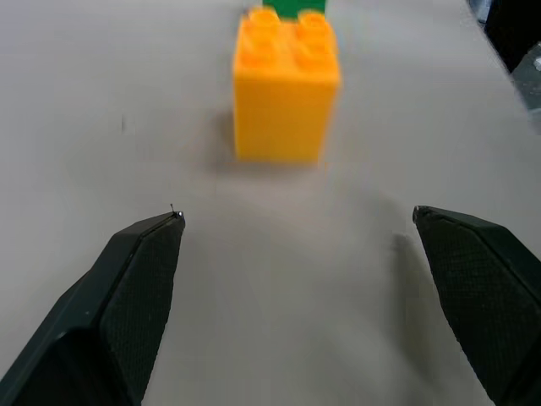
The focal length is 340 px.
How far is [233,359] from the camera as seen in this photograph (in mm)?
80

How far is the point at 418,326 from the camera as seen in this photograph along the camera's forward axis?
90 mm

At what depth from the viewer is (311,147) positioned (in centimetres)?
11.5

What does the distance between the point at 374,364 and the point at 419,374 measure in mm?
11

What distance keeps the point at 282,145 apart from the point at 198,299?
0.188 feet

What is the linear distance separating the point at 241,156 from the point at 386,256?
0.059 m

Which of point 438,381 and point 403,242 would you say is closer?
point 438,381

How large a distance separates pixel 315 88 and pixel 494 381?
0.082 metres

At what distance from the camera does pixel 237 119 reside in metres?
0.106

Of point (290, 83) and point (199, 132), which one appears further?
point (199, 132)

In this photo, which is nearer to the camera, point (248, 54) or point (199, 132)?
point (248, 54)

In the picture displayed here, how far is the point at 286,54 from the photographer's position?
9.9cm

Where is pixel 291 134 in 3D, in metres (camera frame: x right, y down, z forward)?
(0.007, -0.023, 0.110)

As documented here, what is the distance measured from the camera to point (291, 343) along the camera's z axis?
0.084 m

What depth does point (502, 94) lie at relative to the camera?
15.8 centimetres

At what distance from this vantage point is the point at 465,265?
0.249ft

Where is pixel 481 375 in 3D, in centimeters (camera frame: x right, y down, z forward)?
(4.4, 3.6, 6.9)

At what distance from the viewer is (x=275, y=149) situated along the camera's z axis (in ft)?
0.381

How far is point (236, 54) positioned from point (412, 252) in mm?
80

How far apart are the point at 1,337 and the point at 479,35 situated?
251mm

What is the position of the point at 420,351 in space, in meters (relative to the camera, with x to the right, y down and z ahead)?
(0.039, 0.038, 0.086)
